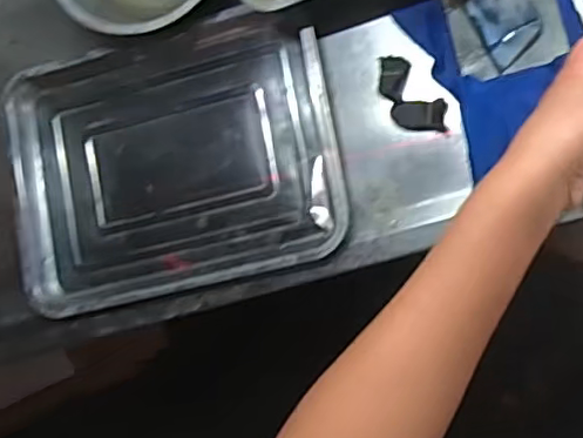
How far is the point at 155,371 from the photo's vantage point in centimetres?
163.0

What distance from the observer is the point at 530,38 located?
0.562 metres

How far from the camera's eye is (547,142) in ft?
1.094

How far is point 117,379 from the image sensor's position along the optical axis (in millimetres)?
1590

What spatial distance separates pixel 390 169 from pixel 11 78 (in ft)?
1.402

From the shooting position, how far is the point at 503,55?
1.889 feet

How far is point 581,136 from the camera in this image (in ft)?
1.083

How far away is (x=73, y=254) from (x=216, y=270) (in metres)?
0.170

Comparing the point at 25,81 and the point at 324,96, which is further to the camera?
the point at 25,81

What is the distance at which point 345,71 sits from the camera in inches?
25.20

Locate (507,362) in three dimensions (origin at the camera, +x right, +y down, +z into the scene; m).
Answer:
(0.238, 0.159, 0.711)

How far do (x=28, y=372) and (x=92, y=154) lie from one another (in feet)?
2.667

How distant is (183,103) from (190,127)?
2.5cm

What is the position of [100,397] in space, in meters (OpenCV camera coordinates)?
(-0.381, 0.378, 1.601)

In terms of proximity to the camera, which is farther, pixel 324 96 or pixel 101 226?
pixel 101 226

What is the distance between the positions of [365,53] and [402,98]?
0.058 metres

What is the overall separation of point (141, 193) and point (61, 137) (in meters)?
0.108

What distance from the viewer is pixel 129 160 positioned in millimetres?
759

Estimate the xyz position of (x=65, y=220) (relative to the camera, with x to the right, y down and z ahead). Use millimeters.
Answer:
(-221, -1, 781)

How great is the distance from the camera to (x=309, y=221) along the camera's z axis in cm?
66.1
